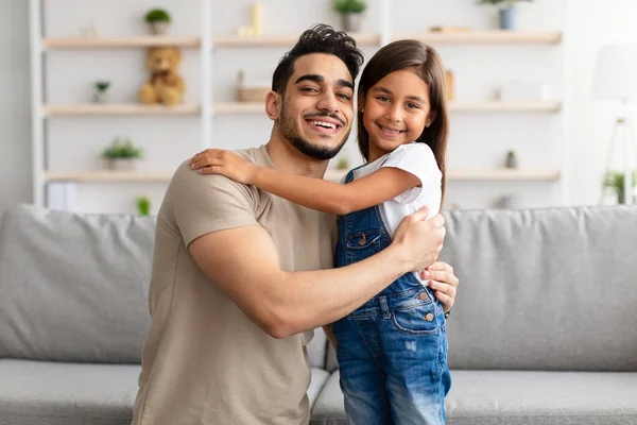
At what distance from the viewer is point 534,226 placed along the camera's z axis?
254cm

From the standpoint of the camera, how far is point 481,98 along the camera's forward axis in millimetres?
5789

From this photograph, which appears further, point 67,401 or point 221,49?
point 221,49

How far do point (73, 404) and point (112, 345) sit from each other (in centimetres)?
41

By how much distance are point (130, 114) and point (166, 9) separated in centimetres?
81

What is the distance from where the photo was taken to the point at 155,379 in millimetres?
1667

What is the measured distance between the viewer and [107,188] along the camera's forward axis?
5.97 metres

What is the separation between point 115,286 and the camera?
2541mm

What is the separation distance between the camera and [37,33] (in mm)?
5711

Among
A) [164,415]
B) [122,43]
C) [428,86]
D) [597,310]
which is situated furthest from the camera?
[122,43]

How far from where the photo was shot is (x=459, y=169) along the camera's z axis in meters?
5.55

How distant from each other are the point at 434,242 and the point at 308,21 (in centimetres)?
434

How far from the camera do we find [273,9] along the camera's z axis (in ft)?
19.1

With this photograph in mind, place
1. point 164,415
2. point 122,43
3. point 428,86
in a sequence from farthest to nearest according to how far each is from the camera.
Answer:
1. point 122,43
2. point 428,86
3. point 164,415

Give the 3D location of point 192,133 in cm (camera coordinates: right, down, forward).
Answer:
(-91, -57, 590)

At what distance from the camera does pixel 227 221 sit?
61.1 inches

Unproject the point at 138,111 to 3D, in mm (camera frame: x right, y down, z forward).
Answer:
(-1253, -706, 5668)

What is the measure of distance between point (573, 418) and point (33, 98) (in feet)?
15.4

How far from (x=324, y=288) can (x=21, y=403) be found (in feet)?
3.34

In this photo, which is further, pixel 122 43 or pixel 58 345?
pixel 122 43

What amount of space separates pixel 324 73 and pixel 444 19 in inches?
163

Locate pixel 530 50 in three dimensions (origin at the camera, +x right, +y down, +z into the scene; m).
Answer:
(1.49, -1.14, 5.73)

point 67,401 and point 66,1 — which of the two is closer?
point 67,401
